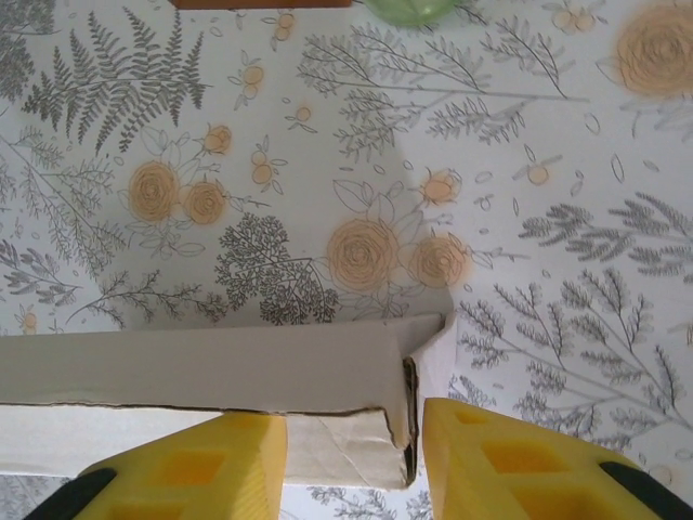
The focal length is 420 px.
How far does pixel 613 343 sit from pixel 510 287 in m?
0.05

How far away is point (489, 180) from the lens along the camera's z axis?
0.703 feet

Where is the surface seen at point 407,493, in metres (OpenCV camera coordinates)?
(0.031, 0.124, 0.222)

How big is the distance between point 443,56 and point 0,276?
347mm

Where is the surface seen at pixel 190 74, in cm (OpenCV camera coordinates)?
(-10.2, -11.9, 26.9)

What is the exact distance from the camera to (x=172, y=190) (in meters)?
0.27

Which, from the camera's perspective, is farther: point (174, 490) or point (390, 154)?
point (390, 154)

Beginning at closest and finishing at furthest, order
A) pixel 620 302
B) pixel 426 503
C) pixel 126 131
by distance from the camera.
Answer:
pixel 620 302
pixel 426 503
pixel 126 131

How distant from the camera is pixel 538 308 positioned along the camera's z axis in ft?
0.68

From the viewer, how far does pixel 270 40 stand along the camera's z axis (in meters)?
0.25

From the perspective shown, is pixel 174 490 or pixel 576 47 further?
pixel 576 47

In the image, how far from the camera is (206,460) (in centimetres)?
7.1

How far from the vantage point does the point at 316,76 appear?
0.798 ft

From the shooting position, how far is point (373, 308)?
0.755 feet

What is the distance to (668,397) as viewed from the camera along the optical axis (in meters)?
0.19

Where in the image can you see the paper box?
(217, 368)

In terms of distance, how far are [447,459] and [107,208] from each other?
0.946 feet

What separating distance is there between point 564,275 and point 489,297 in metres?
0.04
